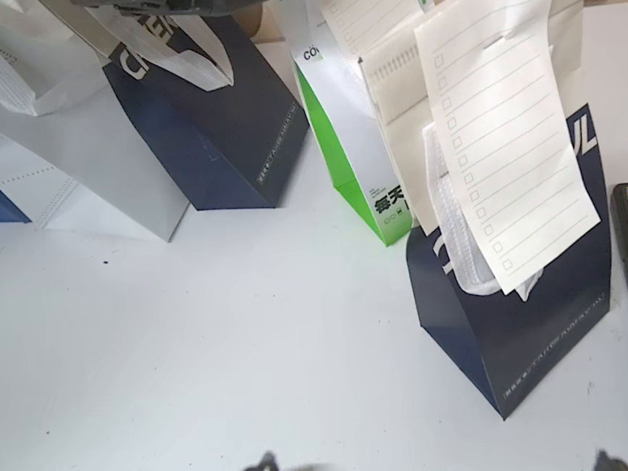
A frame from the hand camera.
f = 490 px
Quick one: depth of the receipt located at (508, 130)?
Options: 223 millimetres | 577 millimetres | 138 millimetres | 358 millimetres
223 millimetres
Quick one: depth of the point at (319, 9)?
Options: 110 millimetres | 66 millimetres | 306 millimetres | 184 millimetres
306 millimetres
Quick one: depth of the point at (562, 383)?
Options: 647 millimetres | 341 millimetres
341 millimetres
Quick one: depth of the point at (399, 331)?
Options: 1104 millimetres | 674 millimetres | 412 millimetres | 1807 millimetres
412 millimetres
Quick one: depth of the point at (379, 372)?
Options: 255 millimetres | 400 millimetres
400 millimetres
